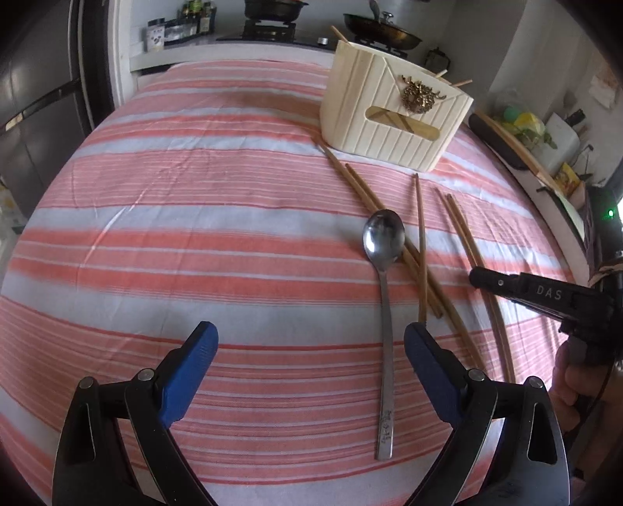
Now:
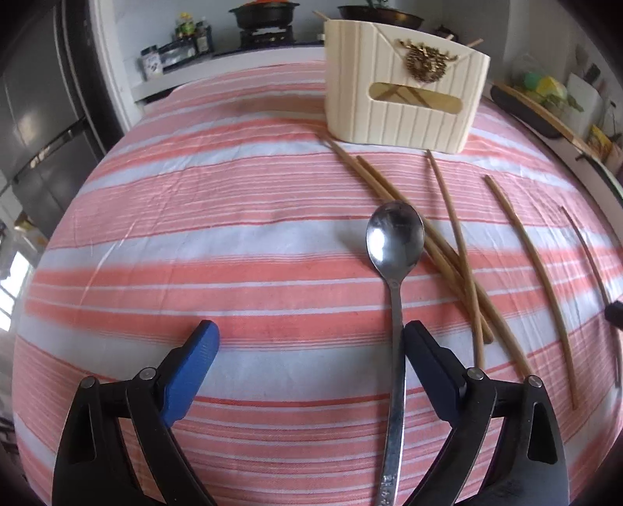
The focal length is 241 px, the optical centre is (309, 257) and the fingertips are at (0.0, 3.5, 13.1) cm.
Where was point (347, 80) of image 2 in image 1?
[350, 100]
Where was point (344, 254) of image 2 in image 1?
[336, 240]
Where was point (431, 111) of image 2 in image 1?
[412, 136]
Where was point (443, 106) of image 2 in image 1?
[424, 133]
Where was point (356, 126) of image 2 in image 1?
[347, 138]
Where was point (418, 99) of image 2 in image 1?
[404, 124]
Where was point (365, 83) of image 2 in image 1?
[364, 105]
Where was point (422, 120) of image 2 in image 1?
[403, 142]
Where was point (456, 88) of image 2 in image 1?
[438, 121]
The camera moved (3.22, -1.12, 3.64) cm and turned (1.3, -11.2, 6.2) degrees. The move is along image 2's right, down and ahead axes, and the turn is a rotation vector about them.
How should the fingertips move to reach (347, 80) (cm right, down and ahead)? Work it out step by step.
In image 1: (350, 100)
Lens distortion: too large to triangulate
Depth by eye ≈ 16.7 cm
Right of the camera ≈ 3.3 cm
Down from the camera ≈ -15.5 cm
From the fingertips = (right, down, depth) − fingertips = (3.3, -15.5, 16.7) − (0.0, 3.5, 13.1) = (3.3, -19.0, 3.6) cm
Between the fingers? no
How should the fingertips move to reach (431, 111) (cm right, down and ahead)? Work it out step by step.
In image 1: (412, 136)
Lens distortion: too large to triangulate
Depth by eye ≈ 17.8 cm
Right of the camera ≈ 11.6 cm
Down from the camera ≈ -14.0 cm
From the fingertips = (right, down, depth) − fingertips = (11.6, -14.0, 17.8) − (0.0, 3.5, 13.1) = (11.6, -17.5, 4.7) cm
Between the fingers? no
